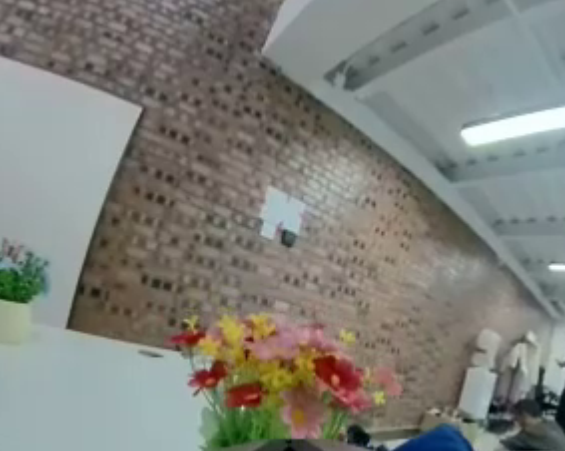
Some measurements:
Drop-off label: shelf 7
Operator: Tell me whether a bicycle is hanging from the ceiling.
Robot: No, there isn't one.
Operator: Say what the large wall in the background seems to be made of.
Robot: Brick
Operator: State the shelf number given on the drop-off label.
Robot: The drop-off label says shelf 7.
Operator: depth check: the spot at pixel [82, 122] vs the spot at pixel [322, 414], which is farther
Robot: the spot at pixel [82, 122]
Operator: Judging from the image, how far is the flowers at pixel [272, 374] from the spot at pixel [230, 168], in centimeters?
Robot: 173 centimetres
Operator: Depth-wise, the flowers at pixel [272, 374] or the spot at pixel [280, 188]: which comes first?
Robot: the flowers at pixel [272, 374]
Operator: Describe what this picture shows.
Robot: A tilted view of an indoor space with a brick wall, a white ceiling with lights, a bunch of colorful flowers in front and a small potted plant on a white surface at the left.
